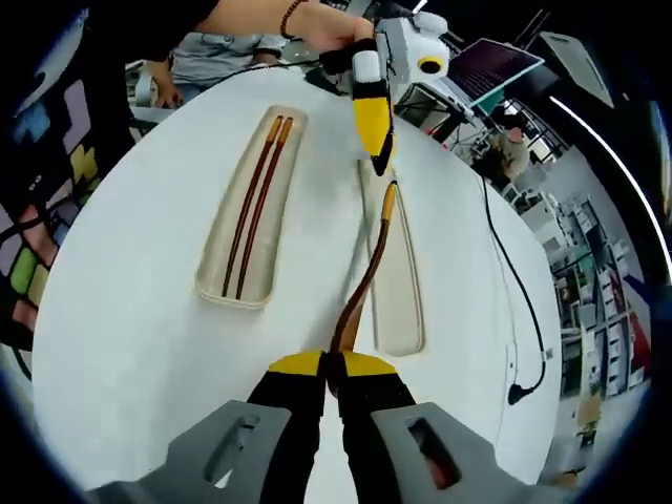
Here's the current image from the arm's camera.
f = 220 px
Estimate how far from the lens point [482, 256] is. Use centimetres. I'd say 30 centimetres.
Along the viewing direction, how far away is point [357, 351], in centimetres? I'd estimate 16 centimetres.
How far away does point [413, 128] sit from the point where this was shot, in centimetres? About 42 centimetres from the camera.
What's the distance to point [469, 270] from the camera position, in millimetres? It's about 270 millimetres away.
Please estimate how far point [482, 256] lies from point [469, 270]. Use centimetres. Looks like 6 centimetres.
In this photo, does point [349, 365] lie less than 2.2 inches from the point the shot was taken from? No
